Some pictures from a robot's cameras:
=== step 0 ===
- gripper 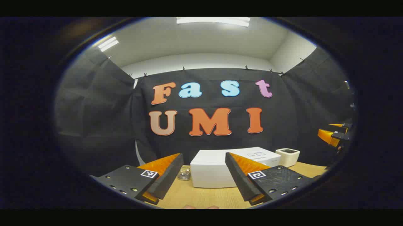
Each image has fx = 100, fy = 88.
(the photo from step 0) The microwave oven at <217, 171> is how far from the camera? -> Approximately 417 millimeters.
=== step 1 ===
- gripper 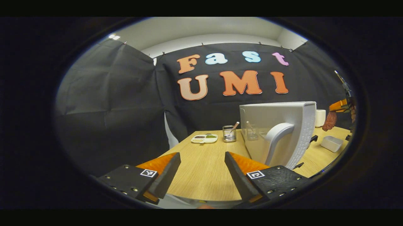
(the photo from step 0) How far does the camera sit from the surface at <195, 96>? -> The depth is 1016 millimeters.
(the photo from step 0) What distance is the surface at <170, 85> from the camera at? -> 1046 millimeters, roughly.
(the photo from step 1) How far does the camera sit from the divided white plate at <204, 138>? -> 639 millimeters or so.
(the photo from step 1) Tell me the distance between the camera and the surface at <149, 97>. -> I'd say 951 millimeters.
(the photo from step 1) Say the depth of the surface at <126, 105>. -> That's 683 millimeters.
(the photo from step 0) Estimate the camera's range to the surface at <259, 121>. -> Estimated at 889 millimeters.
